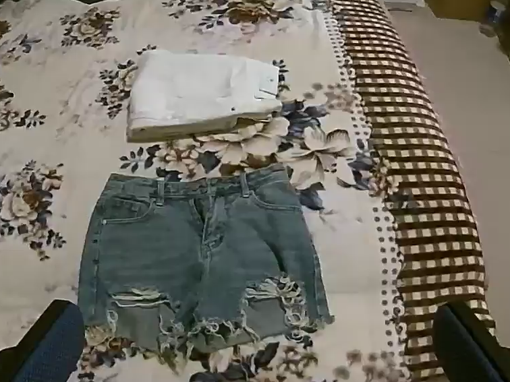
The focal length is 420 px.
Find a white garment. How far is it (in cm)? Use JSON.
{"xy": [187, 92], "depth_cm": 90.9}
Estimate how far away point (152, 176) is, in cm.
83.7
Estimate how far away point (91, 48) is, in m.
1.073
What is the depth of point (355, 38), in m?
1.081
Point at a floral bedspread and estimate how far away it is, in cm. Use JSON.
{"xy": [15, 92], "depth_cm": 98.3}
